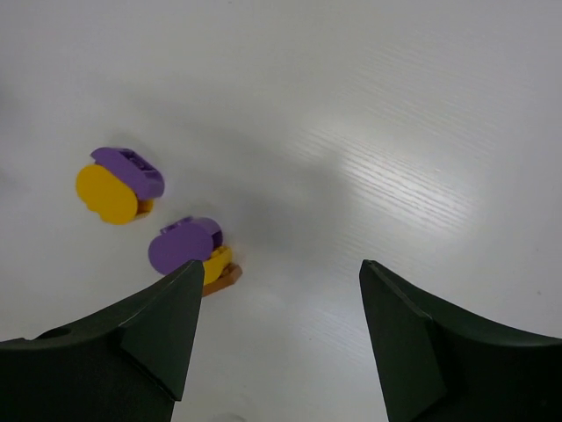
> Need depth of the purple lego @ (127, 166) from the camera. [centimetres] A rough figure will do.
about 30 cm
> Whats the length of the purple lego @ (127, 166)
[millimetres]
about 63 mm
